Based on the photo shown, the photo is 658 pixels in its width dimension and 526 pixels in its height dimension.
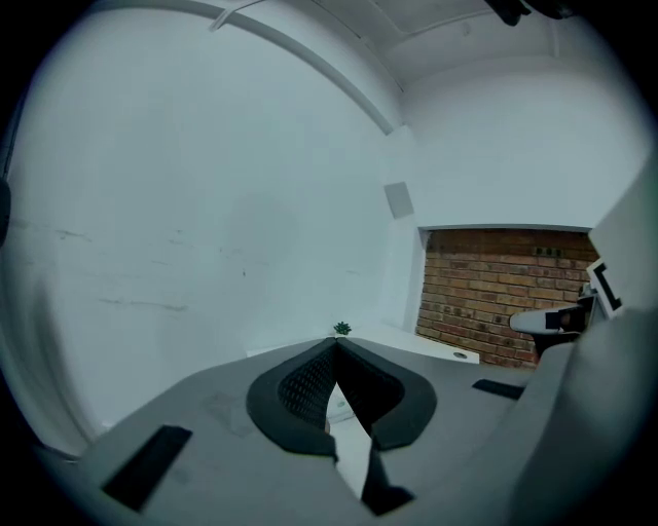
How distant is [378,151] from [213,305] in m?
1.178

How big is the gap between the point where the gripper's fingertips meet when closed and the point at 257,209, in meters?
0.456

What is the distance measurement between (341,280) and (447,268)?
0.723m

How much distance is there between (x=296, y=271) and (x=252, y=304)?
0.184 meters

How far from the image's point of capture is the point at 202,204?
328mm

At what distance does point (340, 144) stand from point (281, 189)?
1.398ft

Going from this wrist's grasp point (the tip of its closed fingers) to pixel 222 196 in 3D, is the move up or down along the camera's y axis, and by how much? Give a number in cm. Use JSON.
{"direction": "up", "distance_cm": 24.1}

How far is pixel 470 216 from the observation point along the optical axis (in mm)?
660

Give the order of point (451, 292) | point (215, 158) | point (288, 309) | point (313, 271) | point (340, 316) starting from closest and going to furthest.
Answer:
point (215, 158), point (288, 309), point (313, 271), point (340, 316), point (451, 292)

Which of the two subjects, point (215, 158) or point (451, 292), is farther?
point (451, 292)

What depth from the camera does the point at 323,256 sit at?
0.612m

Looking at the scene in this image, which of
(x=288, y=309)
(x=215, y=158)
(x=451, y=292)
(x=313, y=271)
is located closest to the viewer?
(x=215, y=158)

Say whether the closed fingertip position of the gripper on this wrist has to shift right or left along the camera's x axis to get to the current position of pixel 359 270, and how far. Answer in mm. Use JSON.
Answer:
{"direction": "right", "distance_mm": 130}

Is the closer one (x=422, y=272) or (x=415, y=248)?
(x=415, y=248)

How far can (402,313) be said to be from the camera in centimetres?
85.3

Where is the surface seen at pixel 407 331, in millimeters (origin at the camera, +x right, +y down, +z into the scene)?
(486, 434, 890)

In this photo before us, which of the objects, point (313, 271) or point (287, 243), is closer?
point (287, 243)

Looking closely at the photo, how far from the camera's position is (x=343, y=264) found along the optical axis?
688 mm

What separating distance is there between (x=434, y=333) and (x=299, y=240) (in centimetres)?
99.4

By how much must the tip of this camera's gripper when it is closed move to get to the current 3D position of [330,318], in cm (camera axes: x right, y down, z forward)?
(-1.2, 18.7, 54.1)

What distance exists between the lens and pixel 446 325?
0.805 metres

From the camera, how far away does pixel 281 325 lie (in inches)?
19.74

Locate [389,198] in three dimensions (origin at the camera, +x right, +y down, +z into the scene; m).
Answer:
(0.367, -0.415, 0.913)

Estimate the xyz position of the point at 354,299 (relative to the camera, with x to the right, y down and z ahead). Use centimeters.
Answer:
(11.2, 17.7, 74.8)

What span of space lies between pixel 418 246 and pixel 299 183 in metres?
0.808

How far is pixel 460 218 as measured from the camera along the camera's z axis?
2.303 ft

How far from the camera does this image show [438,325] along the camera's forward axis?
842 millimetres
